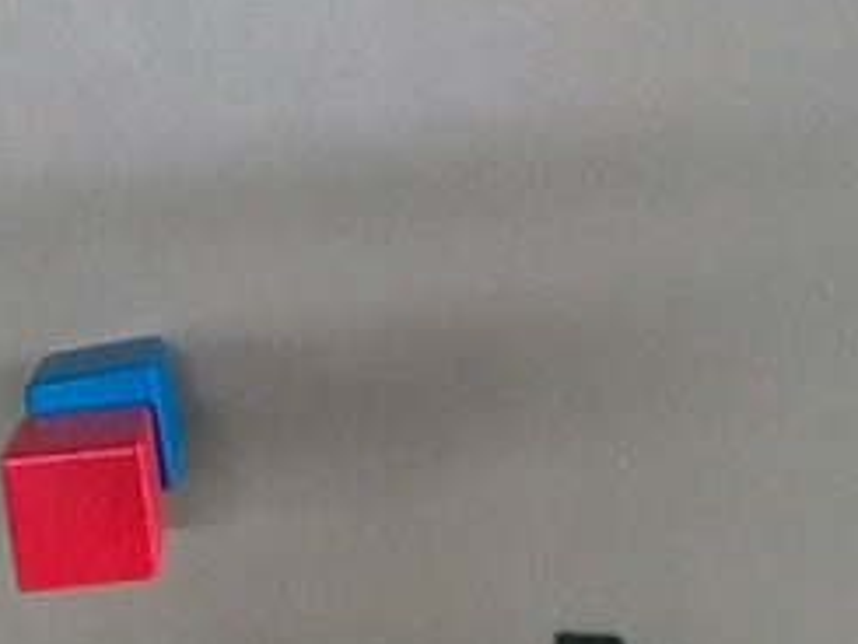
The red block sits eighteen inches from the camera.
